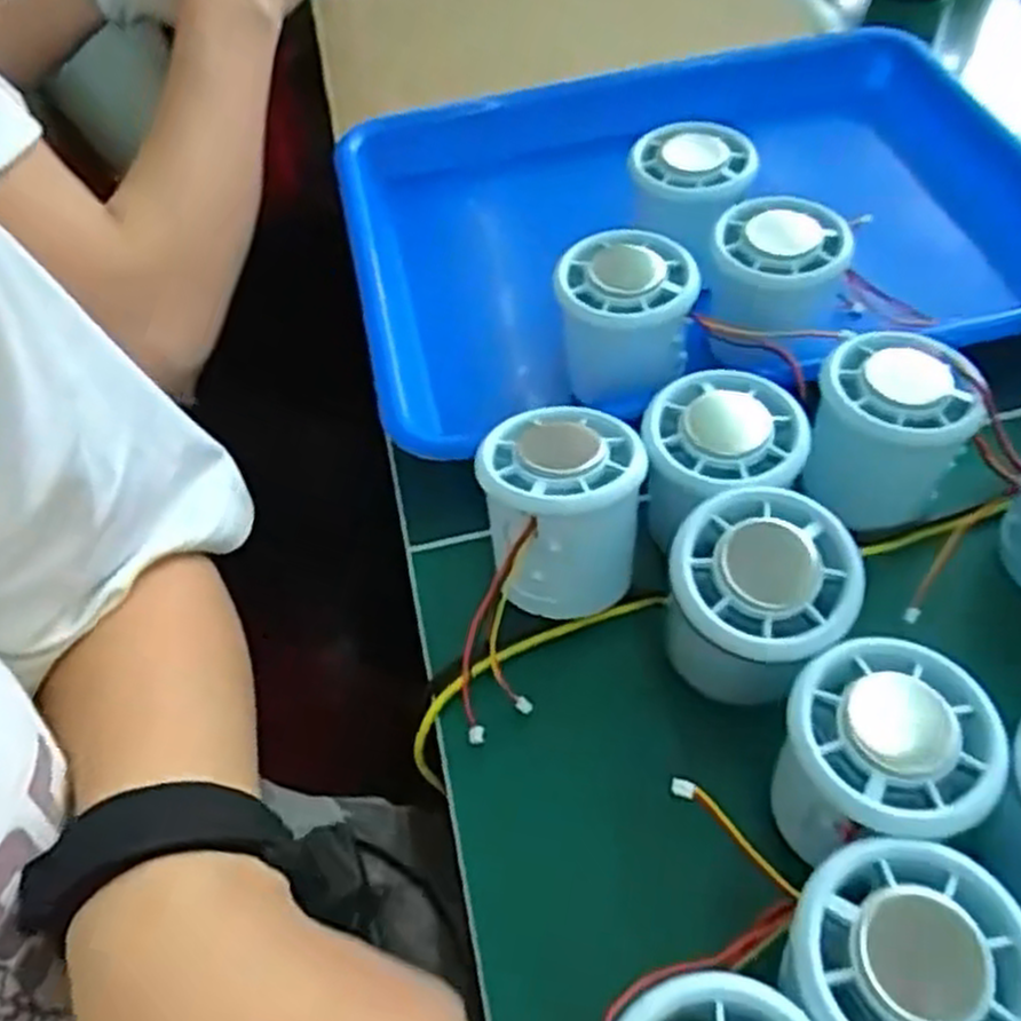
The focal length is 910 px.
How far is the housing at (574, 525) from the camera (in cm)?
31.8
